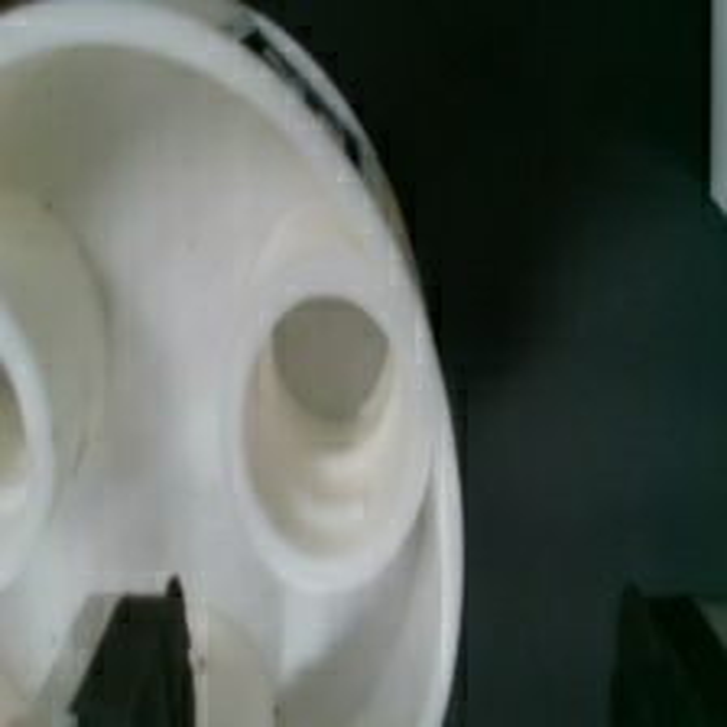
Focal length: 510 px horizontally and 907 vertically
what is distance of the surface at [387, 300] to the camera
2.8 in

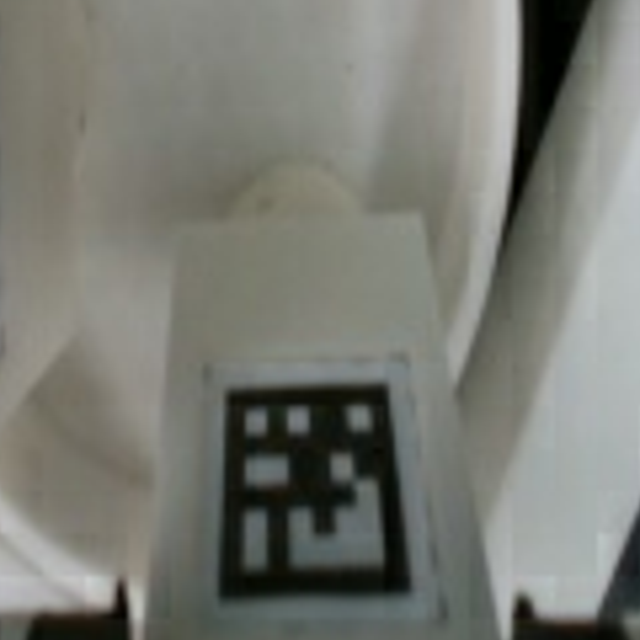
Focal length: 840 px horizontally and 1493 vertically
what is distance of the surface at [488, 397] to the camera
5.7 in

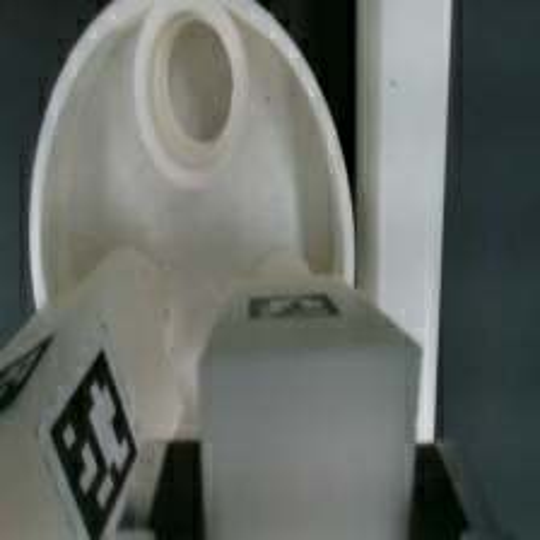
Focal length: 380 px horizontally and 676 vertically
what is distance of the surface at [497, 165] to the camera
6.0 in

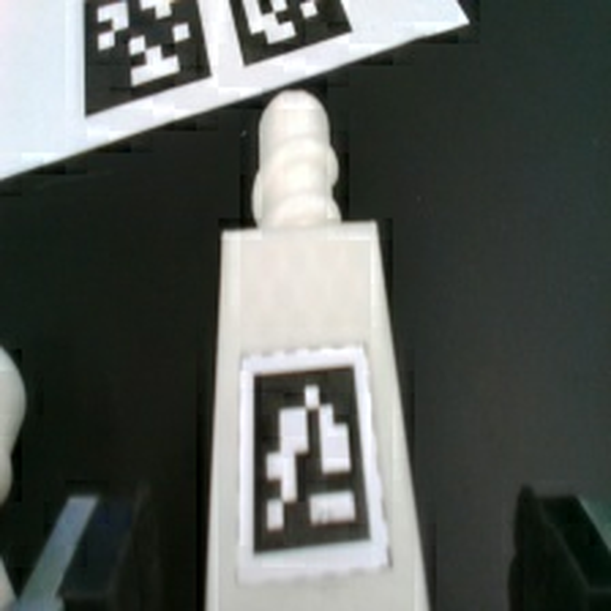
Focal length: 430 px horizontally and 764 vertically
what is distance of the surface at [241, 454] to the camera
3.0 in

